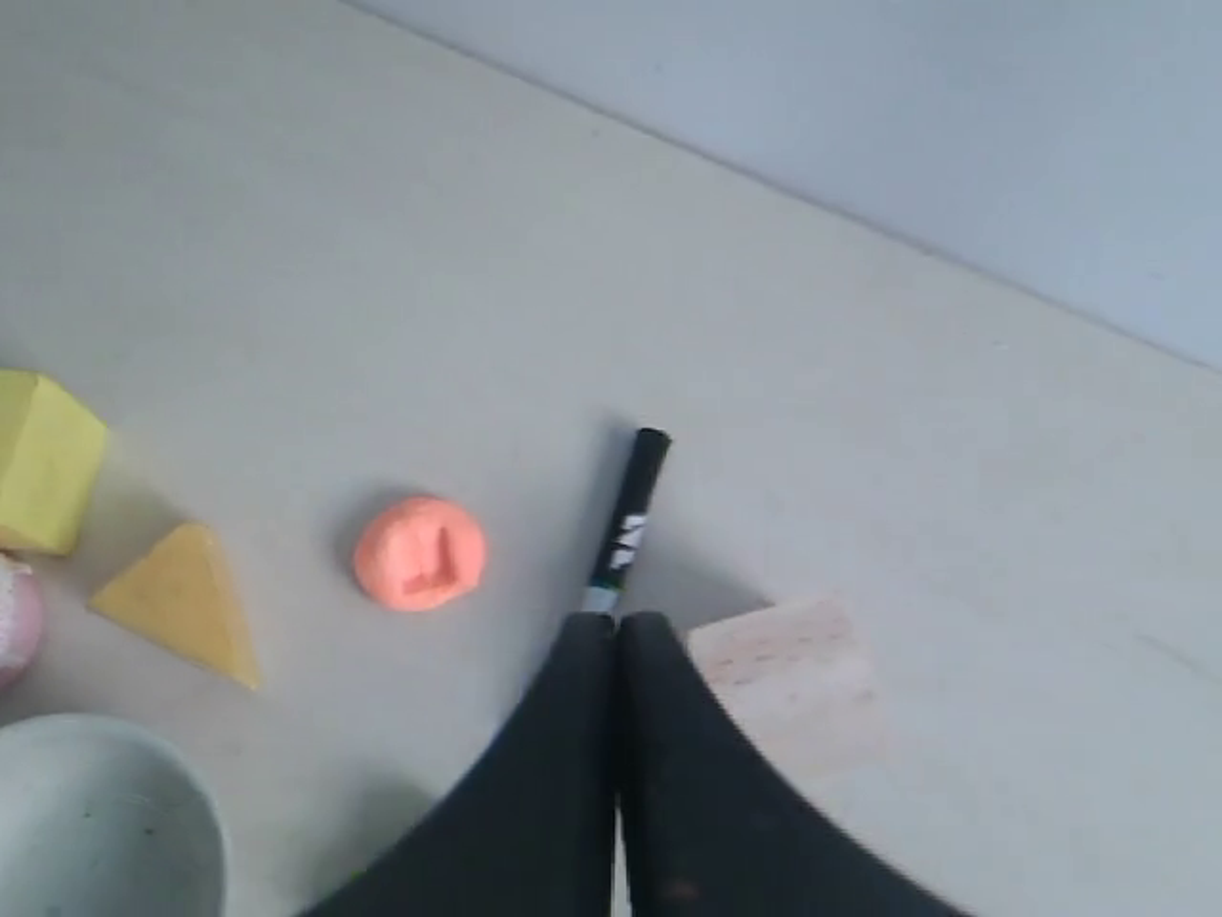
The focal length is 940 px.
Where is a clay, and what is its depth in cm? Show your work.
Pixel: (421, 554)
Endpoints: (352, 553), (487, 553)
Span in pixels = 487 - 352 = 135 px
Real span ≈ 5.7 cm
Distance = focal length * real span / span in pixels = 940 * 5.7 / 135 = 39.7 cm
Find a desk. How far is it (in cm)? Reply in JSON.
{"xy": [289, 230], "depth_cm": 47.1}
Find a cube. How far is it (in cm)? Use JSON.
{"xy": [787, 671], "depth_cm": 34.7}
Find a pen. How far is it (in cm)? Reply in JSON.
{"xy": [634, 507], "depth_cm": 41.0}
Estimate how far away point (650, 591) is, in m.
0.413
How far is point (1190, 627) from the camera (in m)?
0.421
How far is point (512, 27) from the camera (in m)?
0.482
